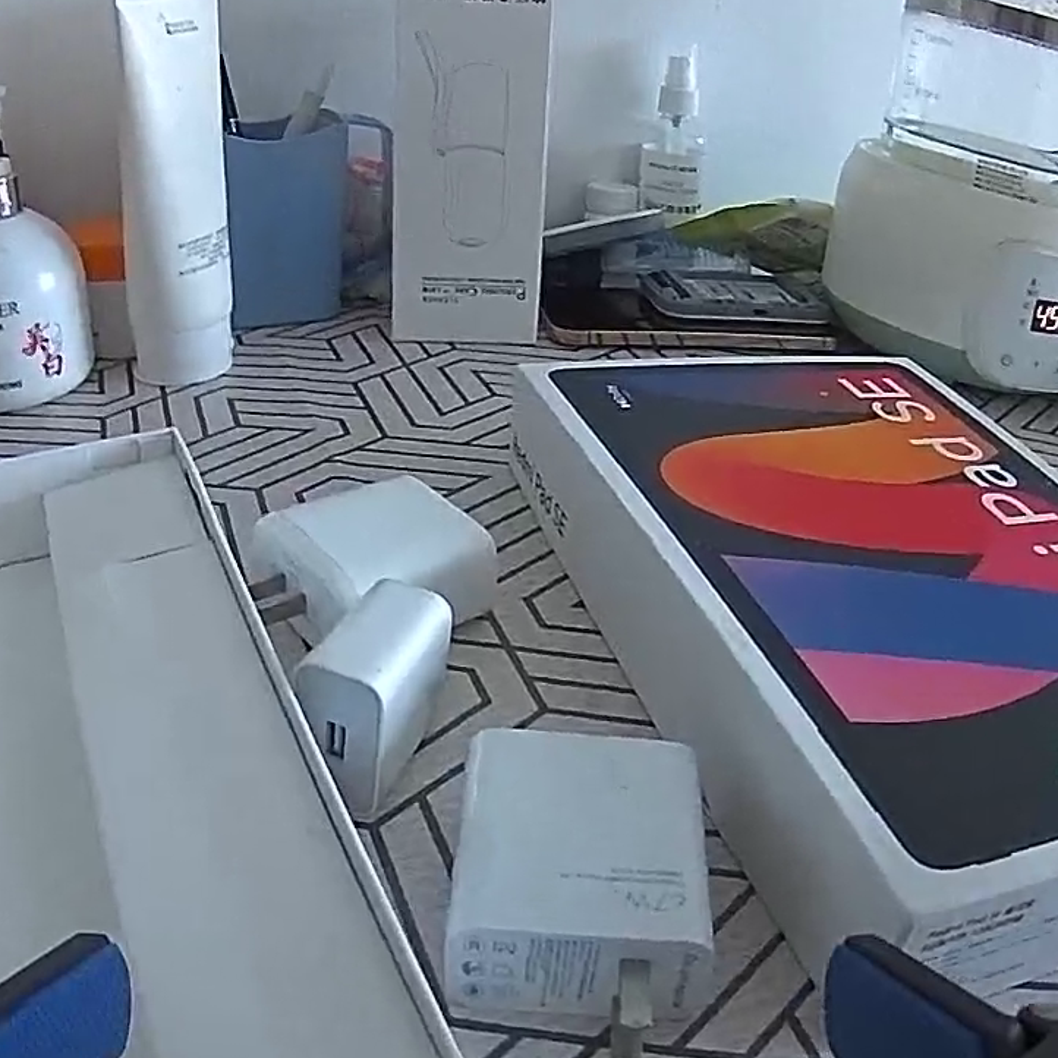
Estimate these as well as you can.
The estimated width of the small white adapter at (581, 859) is 5.2 cm.
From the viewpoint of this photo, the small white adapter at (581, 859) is 22.2 cm away.
